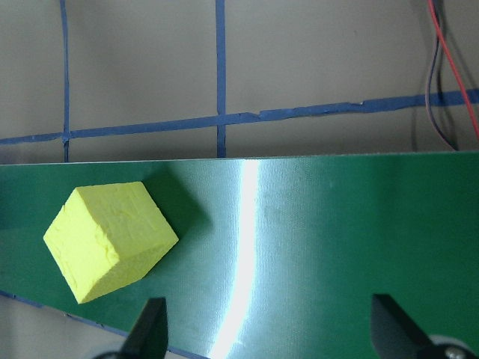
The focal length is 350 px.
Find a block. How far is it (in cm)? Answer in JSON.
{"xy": [108, 235], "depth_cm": 23.5}
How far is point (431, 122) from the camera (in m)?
0.234
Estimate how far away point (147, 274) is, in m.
0.290
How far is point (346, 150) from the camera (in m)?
0.276
